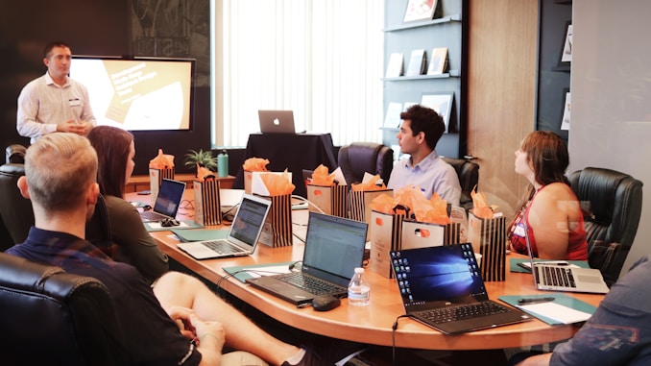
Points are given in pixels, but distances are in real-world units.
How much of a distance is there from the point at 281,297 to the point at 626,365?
3.49ft

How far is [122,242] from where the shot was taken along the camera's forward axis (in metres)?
2.73

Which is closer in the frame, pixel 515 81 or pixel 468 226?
pixel 468 226

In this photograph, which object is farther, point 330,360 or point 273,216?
point 273,216

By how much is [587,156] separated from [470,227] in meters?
1.42

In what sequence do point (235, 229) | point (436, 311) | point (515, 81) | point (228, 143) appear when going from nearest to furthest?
point (436, 311) < point (235, 229) < point (515, 81) < point (228, 143)

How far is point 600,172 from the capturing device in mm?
3363

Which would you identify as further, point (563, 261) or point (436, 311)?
point (563, 261)

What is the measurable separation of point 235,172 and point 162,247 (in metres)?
4.03

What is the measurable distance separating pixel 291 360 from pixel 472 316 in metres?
0.65

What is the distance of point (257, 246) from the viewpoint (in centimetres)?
315

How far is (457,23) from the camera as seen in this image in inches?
254

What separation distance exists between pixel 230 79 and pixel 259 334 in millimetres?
5161

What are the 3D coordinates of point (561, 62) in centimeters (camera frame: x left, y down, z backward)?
(-174, -88, -515)

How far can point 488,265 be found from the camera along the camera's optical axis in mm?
2494

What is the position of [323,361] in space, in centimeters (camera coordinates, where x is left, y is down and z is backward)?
(1, 62, -241)

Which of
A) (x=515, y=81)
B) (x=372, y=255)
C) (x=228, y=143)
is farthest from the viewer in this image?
(x=228, y=143)

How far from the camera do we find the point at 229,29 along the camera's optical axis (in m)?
7.18

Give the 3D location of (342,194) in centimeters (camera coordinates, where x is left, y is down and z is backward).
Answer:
(-8, 6, -345)

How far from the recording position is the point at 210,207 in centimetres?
368

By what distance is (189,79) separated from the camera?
6.62m

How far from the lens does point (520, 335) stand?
198cm

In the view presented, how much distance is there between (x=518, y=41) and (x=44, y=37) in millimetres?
4061
